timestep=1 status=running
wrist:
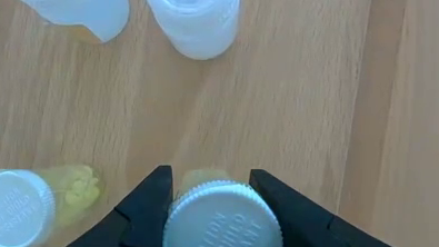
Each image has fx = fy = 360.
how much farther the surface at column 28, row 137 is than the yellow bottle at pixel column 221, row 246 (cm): 9.7
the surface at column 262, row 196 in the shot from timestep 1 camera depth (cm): 8.7
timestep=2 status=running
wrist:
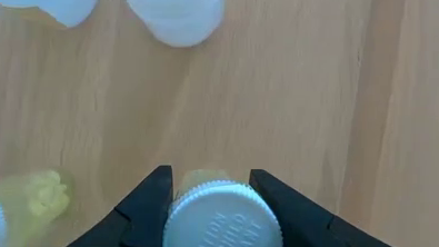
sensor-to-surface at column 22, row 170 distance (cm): 14.8
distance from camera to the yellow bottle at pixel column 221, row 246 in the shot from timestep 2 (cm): 7.4
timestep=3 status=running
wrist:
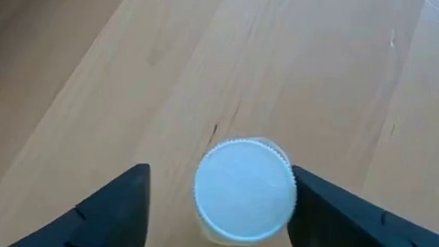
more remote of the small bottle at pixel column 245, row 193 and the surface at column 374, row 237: small bottle at pixel column 245, row 193
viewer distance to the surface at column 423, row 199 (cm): 15.7
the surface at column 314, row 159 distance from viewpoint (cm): 16.0
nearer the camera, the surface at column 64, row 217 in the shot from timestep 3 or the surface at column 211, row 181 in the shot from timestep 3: surface at column 64, row 217 in the shot from timestep 3
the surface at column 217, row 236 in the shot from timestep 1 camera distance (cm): 7.5
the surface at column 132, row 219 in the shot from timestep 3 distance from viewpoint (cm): 8.2
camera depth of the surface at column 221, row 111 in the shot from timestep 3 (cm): 16.5
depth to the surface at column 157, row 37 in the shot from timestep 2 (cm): 14.5
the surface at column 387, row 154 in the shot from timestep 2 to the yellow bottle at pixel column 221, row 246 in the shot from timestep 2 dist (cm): 15.2
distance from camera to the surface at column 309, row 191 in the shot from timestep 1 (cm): 17.3
